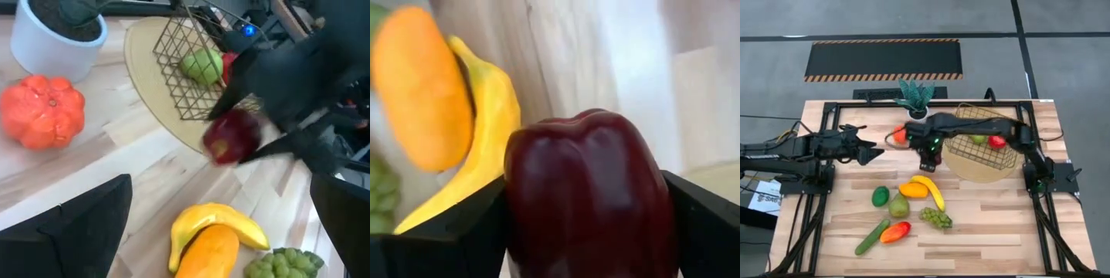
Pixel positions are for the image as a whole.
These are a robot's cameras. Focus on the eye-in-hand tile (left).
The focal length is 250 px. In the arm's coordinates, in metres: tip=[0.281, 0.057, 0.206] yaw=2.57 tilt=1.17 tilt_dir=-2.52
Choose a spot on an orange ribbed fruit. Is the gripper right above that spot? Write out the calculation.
Orange ribbed fruit: pixel (43, 110)
Where the gripper would land: (64, 269)
Offset right in the picture ≈ -0.078 m
Offset up in the picture ≈ 0.119 m
Picture right, in the arm's axes = (cos(yaw), sin(yaw)) = (cos(2.57), sin(2.57)) = (-0.841, 0.541)
Picture up, in the arm's axes = (-sin(yaw), cos(yaw)) = (-0.541, -0.841)
Move = offset right × picture right + offset up × picture up = -0.078 × (-0.841, 0.541) + 0.119 × (-0.541, -0.841) = (0.001, -0.142) m
Target = tip + move = (0.281, 0.057) + (0.001, -0.142) = (0.282, -0.085) m
Length of the move = √(0.001² + (-0.142)²) = 0.142 m
Lined up (within 0.02 m)? 0.142 ≥ 0.02, so no
